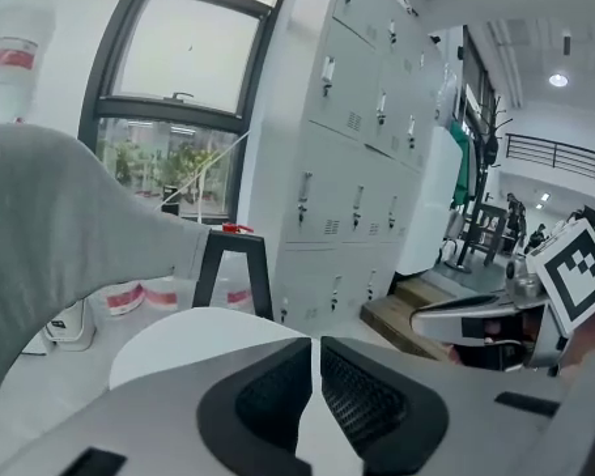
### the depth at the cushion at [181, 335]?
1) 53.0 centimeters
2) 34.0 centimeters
2)

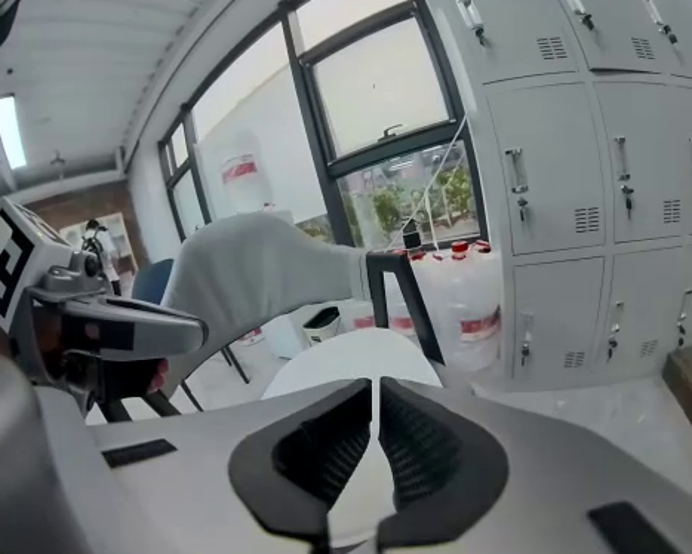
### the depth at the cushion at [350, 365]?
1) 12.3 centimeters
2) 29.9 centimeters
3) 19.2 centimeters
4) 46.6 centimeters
4)

